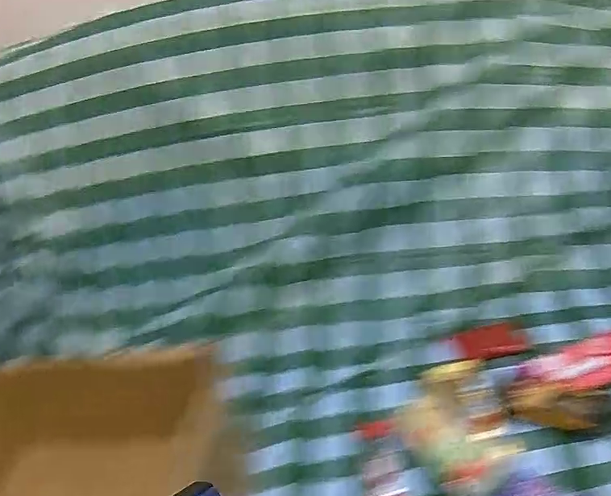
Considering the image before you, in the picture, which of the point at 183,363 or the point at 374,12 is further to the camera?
the point at 374,12

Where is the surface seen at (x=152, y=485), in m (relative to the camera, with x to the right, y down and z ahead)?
(-0.150, 0.214, 0.523)

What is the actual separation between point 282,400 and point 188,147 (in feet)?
1.172

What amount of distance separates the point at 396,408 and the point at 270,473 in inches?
5.54

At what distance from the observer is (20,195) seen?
2.669ft

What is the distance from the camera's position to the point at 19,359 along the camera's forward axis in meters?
0.754

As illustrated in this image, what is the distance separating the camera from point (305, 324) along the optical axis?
0.705m

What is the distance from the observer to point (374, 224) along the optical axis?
71.5cm

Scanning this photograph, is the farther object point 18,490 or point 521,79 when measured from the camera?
point 521,79

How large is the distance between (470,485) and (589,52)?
57.4 cm

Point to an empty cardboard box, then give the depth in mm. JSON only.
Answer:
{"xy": [47, 447], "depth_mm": 598}

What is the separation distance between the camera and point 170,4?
76.0 centimetres

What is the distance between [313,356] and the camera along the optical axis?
672 millimetres

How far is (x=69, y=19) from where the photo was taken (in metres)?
0.885

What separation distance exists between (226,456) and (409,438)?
0.579ft

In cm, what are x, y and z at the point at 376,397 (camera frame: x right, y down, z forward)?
(7.0, 15.1, 59.7)

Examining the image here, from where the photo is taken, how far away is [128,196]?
0.802 m

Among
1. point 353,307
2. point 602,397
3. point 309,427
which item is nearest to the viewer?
point 602,397
